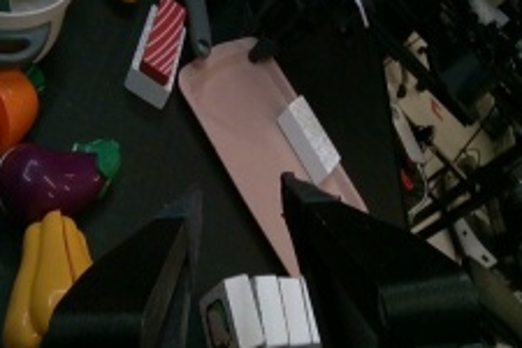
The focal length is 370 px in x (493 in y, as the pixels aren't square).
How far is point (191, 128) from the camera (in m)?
0.34
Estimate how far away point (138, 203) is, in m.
0.28
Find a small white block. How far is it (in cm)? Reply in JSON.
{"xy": [300, 128], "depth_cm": 39.1}
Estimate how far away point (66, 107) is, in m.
0.28
